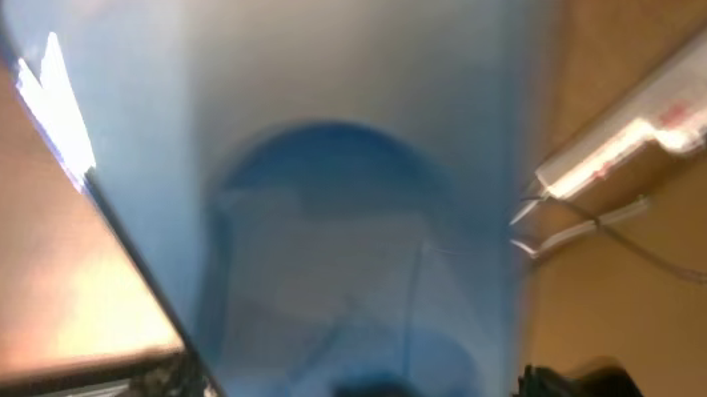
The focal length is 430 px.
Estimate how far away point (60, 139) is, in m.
0.188
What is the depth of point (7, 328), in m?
0.288
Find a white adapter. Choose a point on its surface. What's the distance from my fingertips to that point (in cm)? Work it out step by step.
Where the fingertips would meet: at (366, 385), depth ≈ 9.5 cm
White adapter: at (670, 111), depth ≈ 36.4 cm
Ahead = object depth - fingertip depth = 36.4 - 9.5 = 26.9 cm
Right of the fingertips ≈ 25.6 cm
Down from the fingertips ≈ -13.7 cm
Straight-line distance = sqrt(ahead^2 + right^2 + down^2) = sqrt(26.9^2 + 25.6^2 + (-13.7)^2) = 39.6 cm
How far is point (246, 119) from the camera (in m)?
0.221
